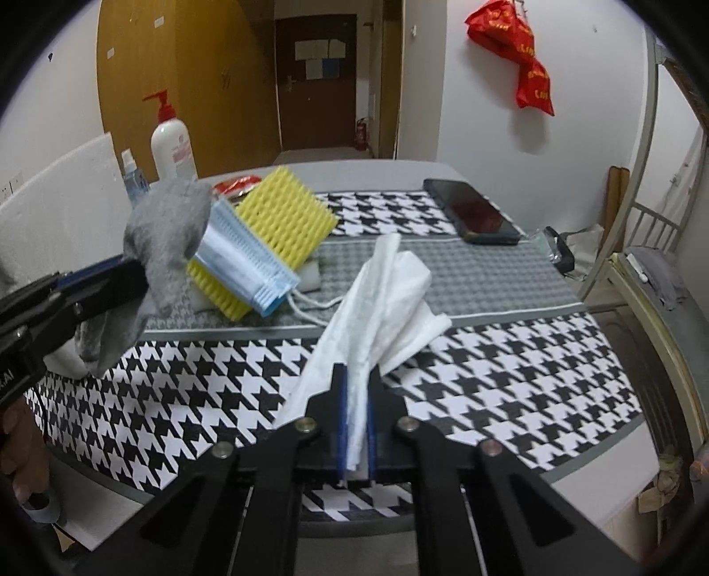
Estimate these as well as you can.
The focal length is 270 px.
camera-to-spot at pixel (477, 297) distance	209 mm.
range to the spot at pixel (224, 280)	167 mm.
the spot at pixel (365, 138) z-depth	3105 mm.
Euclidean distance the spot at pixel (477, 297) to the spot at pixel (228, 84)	2216 mm.
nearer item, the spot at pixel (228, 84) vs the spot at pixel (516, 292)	The spot at pixel (516, 292).
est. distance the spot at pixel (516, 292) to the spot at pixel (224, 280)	237 mm.
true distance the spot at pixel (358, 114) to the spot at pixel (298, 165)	3440 mm.
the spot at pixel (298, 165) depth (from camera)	447 mm.
